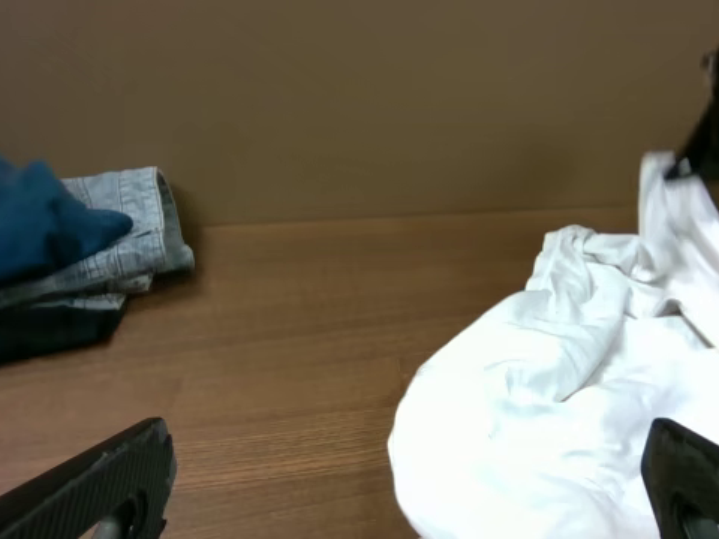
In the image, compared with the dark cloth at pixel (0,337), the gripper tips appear lower.
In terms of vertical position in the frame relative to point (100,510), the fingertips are further up.
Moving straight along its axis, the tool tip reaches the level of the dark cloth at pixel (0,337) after 22.9 cm.
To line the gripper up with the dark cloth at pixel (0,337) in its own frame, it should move 30.8 cm to the left and 13.1 cm down.
